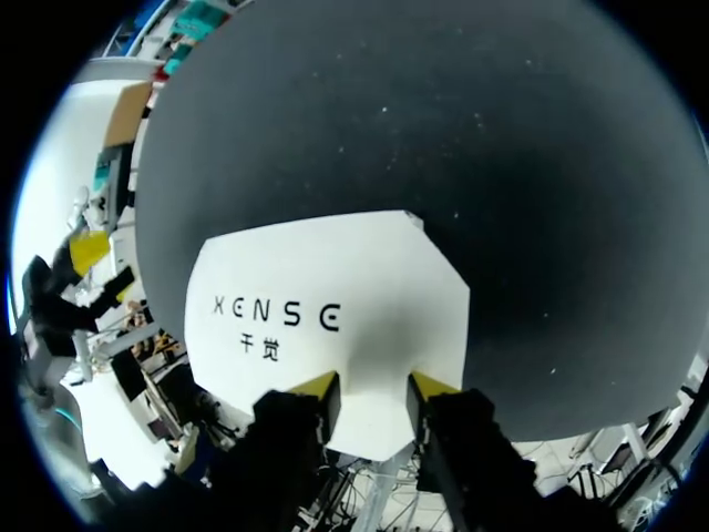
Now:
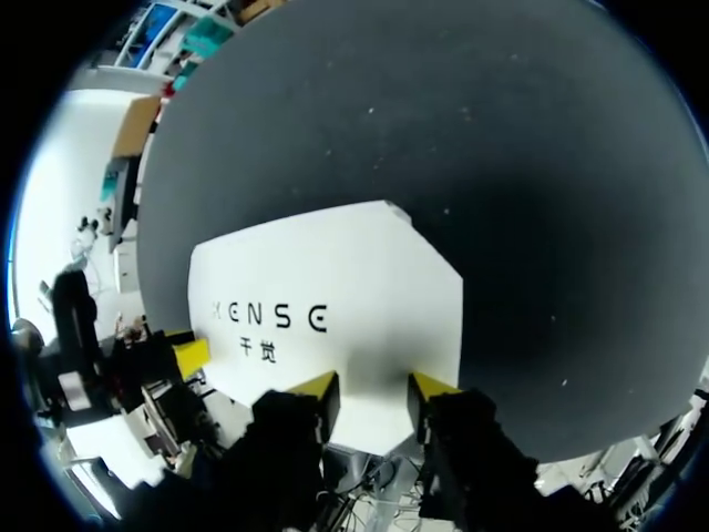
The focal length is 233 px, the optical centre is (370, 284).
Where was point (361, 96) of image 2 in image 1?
[373, 92]
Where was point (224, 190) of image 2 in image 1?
[228, 181]
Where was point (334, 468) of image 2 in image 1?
hidden
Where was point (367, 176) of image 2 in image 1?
[379, 176]
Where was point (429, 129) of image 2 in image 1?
[442, 132]
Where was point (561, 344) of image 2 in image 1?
[552, 338]
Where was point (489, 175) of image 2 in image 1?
[497, 183]
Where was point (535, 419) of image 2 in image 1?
[526, 403]
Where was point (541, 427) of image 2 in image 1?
[531, 410]
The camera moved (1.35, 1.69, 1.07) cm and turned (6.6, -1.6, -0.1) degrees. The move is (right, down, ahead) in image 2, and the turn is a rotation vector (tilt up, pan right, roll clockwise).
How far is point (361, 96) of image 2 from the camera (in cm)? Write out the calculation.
In image 1: (373, 92)
Lens distortion: too large to triangulate
Depth ≈ 14.2 cm
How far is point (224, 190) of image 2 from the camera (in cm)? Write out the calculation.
In image 1: (228, 181)
Lens distortion: too large to triangulate
Depth ≈ 20.9 cm
